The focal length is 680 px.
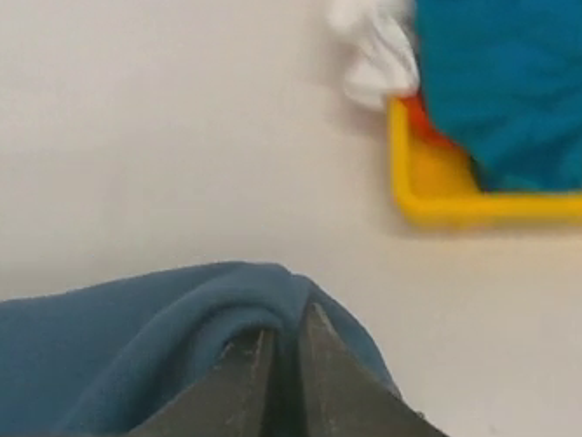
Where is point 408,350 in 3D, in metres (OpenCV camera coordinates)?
(0.084, 0.094, 0.473)

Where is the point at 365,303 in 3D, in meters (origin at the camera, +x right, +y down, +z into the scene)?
(0.055, 0.063, 0.493)

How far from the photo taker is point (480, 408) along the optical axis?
1.479ft

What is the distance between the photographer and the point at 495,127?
18.24 inches

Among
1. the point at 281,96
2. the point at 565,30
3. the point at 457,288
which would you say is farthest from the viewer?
the point at 281,96

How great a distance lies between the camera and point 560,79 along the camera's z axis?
1.441 feet

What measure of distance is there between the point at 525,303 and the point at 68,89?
41.6 centimetres

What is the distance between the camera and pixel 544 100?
451 millimetres

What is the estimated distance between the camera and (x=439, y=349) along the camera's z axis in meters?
0.471

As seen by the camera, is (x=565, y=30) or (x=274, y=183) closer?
(x=565, y=30)

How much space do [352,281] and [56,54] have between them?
337 mm

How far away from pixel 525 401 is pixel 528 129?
18.5 cm

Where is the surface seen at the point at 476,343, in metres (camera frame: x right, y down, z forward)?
(0.132, 0.089, 0.471)

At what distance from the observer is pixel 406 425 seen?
0.261 ft

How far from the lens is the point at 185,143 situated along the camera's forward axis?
564mm

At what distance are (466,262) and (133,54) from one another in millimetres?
340

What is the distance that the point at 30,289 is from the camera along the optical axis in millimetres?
512

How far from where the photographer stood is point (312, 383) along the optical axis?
9.3 centimetres

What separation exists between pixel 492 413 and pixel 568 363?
0.216ft

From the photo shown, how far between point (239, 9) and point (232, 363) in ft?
1.842

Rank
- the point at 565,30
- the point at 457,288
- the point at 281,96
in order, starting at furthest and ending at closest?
the point at 281,96 → the point at 457,288 → the point at 565,30

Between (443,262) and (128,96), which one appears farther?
(128,96)
